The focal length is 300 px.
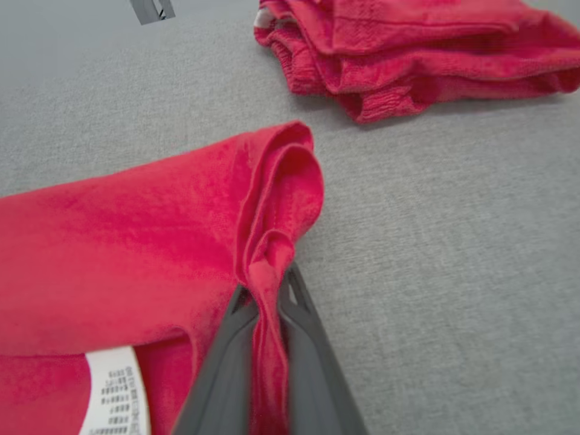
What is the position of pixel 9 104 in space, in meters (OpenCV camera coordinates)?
(-0.229, -0.093, 0.228)

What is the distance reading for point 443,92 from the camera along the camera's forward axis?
0.558 feet

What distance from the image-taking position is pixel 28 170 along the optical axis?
0.576 feet

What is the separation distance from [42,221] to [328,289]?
0.464 ft

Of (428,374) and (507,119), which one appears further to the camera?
(507,119)

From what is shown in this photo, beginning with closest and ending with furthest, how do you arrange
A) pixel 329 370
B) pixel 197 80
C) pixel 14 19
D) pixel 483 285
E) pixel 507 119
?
pixel 329 370, pixel 483 285, pixel 507 119, pixel 197 80, pixel 14 19

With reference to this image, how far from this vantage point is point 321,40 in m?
0.15

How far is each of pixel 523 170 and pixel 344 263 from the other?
0.11 metres

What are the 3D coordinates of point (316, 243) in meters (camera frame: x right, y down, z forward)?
(0.012, 0.012, 0.139)

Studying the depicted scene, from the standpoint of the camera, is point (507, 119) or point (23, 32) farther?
point (23, 32)

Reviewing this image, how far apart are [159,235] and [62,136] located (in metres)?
0.13

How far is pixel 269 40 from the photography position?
20.8 centimetres

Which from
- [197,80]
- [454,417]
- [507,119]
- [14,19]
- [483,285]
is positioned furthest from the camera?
[14,19]

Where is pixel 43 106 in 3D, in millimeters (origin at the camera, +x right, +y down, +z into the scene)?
(-189, -86, 218)

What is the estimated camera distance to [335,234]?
0.14 m

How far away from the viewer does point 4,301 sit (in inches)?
4.59

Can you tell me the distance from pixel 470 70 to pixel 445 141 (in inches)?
1.35

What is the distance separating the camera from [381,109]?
0.16 metres

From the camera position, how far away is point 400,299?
0.12 m

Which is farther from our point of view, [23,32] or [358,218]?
[23,32]

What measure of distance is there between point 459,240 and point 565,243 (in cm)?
4.7

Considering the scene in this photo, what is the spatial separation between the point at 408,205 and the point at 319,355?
4.12 inches

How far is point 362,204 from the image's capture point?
0.15 m
